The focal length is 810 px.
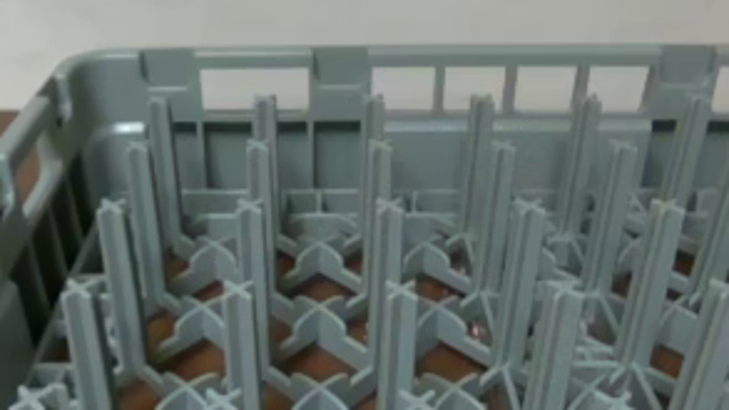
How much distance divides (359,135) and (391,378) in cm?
19.3

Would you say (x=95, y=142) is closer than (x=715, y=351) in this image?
No

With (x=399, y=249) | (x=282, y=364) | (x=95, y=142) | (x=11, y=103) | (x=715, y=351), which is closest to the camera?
(x=715, y=351)

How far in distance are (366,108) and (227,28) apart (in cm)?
18.6

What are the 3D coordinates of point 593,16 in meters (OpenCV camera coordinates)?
(0.155, -0.129, 0.571)

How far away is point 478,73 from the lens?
515mm

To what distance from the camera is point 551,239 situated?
43.5cm

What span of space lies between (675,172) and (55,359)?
0.341 metres

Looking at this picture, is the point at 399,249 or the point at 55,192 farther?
the point at 55,192

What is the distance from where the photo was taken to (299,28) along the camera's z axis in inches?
22.62

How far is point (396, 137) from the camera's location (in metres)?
0.459

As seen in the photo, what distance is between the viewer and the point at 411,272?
0.413m

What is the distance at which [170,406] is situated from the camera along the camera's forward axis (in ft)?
1.018

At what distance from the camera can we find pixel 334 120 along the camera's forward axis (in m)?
0.451

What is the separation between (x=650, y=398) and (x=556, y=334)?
77 millimetres

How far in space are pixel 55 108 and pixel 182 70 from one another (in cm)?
7.5

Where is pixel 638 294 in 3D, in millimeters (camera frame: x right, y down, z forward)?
(112, 37, 341)

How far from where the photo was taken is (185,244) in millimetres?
420

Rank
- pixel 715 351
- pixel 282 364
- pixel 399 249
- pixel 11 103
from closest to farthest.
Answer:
1. pixel 715 351
2. pixel 399 249
3. pixel 282 364
4. pixel 11 103

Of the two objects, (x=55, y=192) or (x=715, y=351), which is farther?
(x=55, y=192)

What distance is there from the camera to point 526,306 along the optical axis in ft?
1.110

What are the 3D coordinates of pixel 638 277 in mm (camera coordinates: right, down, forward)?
(111, 30, 340)

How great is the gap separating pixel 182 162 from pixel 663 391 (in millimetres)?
269
